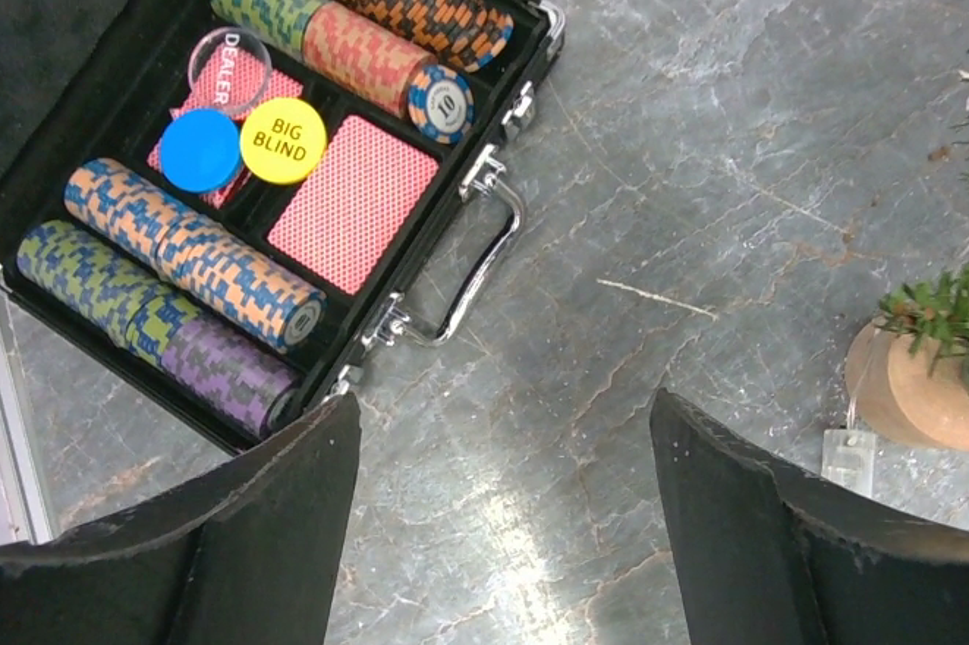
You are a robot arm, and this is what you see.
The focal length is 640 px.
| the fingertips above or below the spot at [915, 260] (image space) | below |
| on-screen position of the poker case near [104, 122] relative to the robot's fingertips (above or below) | above |
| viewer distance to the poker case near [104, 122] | 0.365 metres |
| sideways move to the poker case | 0.235 metres left |
